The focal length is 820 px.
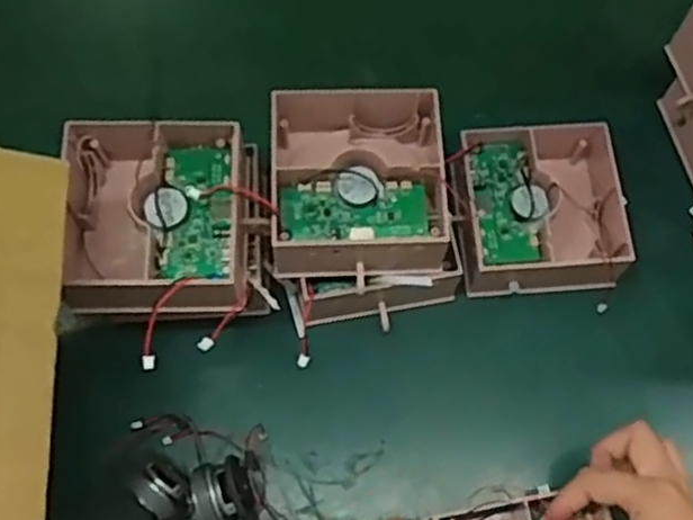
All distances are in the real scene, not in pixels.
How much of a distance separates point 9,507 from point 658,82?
0.505 meters

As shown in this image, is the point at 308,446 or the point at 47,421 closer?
the point at 47,421

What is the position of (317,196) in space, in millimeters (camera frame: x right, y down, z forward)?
(-17, -37, 476)

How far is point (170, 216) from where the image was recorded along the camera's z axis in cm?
46.8

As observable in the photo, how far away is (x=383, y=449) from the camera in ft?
1.676

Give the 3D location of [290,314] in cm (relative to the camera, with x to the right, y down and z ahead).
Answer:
(-3.6, 3.5, 52.9)

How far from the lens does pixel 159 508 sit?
462mm

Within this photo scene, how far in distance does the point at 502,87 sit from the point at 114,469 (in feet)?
1.379

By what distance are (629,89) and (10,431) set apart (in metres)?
0.485

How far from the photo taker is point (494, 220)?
53.0cm

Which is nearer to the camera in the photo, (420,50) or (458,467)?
(458,467)

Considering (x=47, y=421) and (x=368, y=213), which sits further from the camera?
(x=368, y=213)

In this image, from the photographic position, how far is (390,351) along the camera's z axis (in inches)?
20.71

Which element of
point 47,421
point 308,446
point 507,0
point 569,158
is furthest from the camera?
point 507,0

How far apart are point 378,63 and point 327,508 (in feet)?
1.246

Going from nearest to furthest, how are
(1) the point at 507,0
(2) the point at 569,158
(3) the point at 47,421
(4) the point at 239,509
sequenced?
1. (3) the point at 47,421
2. (4) the point at 239,509
3. (2) the point at 569,158
4. (1) the point at 507,0

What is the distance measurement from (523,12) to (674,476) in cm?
39.6

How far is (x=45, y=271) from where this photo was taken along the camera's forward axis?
40.1 cm

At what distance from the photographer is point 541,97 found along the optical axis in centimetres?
66.1

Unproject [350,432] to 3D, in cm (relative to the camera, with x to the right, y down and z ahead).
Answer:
(0.3, 10.8, 51.2)

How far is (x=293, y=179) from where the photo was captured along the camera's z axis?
1.558 feet

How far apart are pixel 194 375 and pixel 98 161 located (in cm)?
14.2

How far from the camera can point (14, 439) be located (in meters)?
0.371
